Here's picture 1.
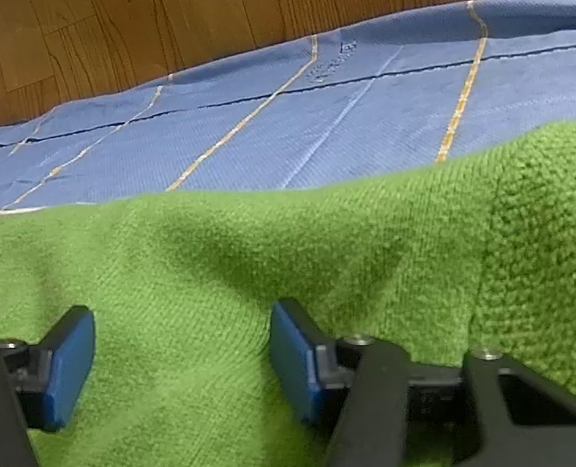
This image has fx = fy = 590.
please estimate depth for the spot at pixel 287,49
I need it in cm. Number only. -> 47.0
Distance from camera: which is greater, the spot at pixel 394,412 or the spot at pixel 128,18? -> spot at pixel 128,18
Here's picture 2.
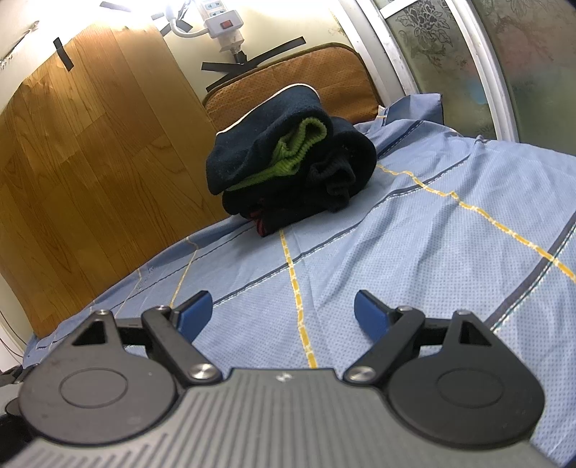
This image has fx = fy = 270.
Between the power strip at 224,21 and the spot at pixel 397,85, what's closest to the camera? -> power strip at 224,21
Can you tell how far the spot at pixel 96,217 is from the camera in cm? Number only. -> 40.4
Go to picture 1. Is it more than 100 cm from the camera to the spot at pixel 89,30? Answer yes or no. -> no
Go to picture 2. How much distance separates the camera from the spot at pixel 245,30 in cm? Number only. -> 39.3
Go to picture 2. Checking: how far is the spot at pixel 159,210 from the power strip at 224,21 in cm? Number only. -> 36.5
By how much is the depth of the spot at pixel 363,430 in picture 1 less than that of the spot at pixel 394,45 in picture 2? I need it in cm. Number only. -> 33.3
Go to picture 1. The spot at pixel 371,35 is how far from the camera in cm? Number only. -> 44.4
